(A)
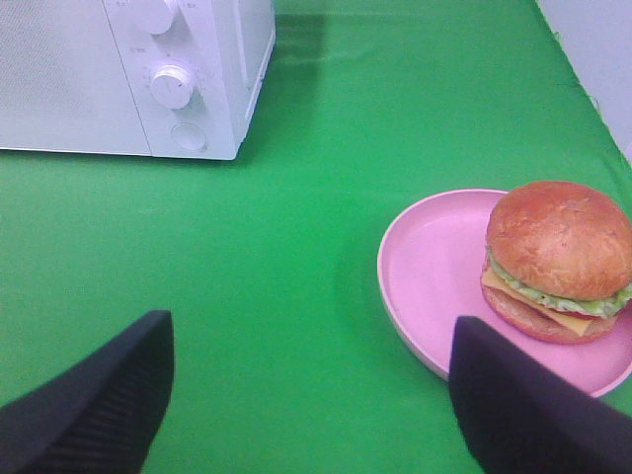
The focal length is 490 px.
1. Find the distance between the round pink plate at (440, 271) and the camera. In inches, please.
17.2
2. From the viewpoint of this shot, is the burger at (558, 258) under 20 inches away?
yes
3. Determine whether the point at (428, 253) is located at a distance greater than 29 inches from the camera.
no
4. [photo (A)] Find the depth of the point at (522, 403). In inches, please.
3.5
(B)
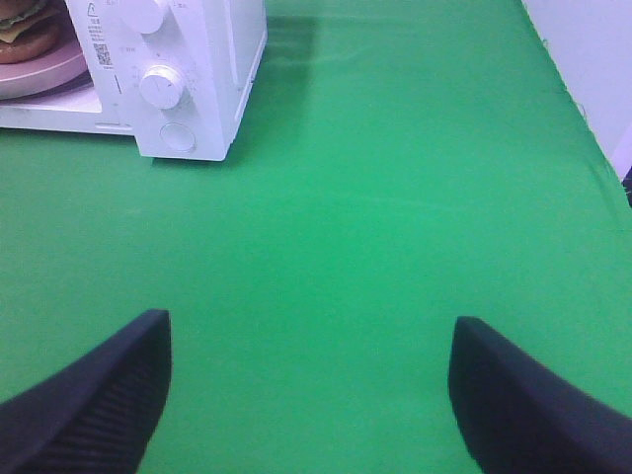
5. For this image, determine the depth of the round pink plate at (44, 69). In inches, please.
21.0
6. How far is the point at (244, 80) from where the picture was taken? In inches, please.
23.3
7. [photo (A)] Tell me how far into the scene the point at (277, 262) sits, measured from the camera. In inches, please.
17.7
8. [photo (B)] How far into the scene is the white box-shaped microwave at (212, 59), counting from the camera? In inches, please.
18.0
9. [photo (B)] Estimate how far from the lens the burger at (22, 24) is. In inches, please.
21.8
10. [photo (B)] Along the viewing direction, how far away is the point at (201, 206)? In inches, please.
19.7
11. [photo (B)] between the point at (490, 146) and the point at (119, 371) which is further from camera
point at (490, 146)
